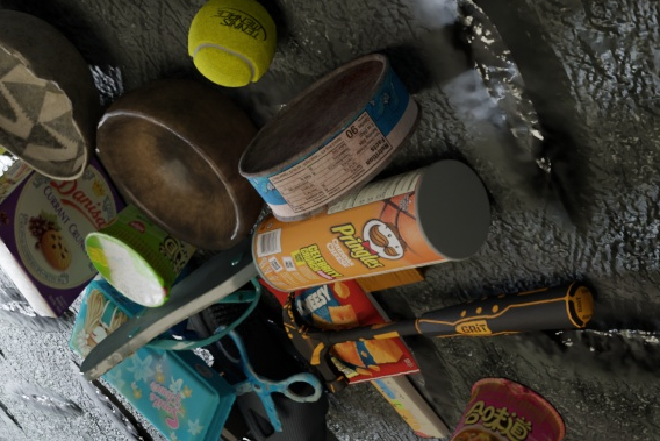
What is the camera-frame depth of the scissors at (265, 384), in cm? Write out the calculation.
Opposite edges: (229, 329), (297, 402)
Real size across the view ≈ 10.3 cm
Apparent size = sqrt((297 - 229)^2 + (402 - 329)^2) = 100 px
Focal length ≈ 1070 px
Distance from the camera = focal length * real size / apparent size = 1070 * 10.3 / 100 = 110.2 cm
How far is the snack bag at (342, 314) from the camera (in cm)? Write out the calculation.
Opposite edges: (265, 286), (418, 370)
Real size across the view ≈ 17.1 cm
Apparent size = sqrt((418 - 265)^2 + (370 - 286)^2) = 175 px
Distance from the camera = focal length * real size / apparent size = 1070 * 17.1 / 175 = 104.6 cm
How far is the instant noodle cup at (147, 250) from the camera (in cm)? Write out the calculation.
Opposite edges: (87, 234), (170, 290)
Real size across the view ≈ 9.9 cm
Apparent size = sqrt((170 - 87)^2 + (290 - 234)^2) = 100 px
Distance from the camera = focal length * real size / apparent size = 1070 * 9.9 / 100 = 105.9 cm
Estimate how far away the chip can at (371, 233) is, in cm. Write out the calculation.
Opposite edges: (256, 269), (488, 195)
Real size across the view ≈ 19.9 cm
Apparent size = sqrt((488 - 256)^2 + (269 - 195)^2) = 244 px
Distance from the camera = focal length * real size / apparent size = 1070 * 19.9 / 244 = 87.3 cm
